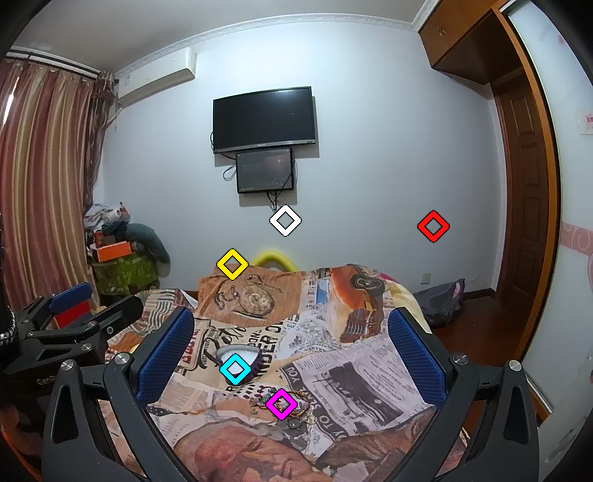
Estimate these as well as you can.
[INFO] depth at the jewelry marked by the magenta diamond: 302 mm
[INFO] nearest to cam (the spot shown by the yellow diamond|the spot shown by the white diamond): the spot shown by the yellow diamond
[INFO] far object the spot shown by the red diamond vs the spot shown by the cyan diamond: the spot shown by the red diamond
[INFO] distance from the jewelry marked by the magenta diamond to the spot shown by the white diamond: 1394 mm
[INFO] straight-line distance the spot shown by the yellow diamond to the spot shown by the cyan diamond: 636 mm
